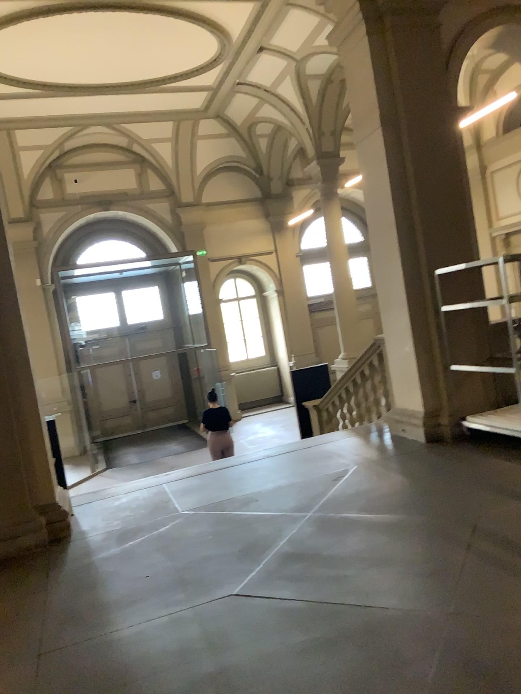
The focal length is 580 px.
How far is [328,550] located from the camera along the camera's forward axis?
3523 millimetres

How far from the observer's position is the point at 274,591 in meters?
3.11

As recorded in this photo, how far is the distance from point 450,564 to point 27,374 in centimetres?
341

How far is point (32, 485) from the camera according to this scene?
451cm

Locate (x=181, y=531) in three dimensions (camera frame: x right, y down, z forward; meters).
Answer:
(-0.58, 1.37, 4.24)

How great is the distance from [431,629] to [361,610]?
0.36m

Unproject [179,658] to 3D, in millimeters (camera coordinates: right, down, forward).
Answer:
(-375, 1429, 2631)

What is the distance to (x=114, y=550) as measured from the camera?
408 cm

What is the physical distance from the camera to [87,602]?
3350mm

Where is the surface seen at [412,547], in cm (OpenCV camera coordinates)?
(88, 118, 337)

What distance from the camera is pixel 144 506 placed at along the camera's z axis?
4973 mm

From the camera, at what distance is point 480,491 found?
4.06 m

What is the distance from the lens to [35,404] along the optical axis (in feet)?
15.5

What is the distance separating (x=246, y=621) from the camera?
2852 millimetres
